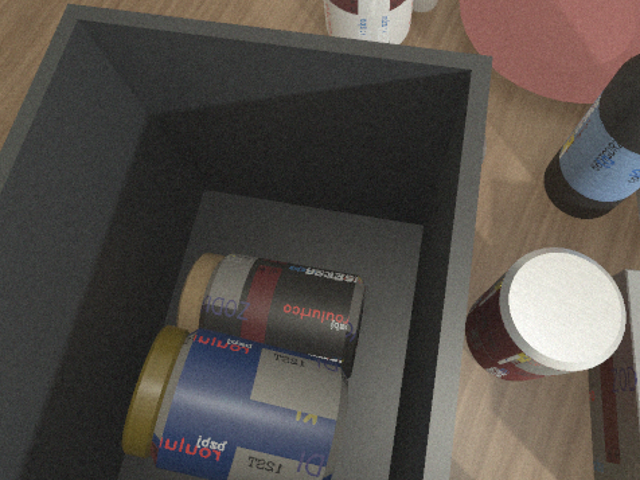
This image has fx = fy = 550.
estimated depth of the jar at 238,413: 0.288 m.
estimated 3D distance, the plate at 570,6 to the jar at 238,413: 0.451 m.
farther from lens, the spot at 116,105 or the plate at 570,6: The plate at 570,6.
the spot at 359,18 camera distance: 0.433 m.
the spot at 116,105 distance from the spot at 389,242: 0.227 m.
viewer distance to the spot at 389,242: 0.434 m.
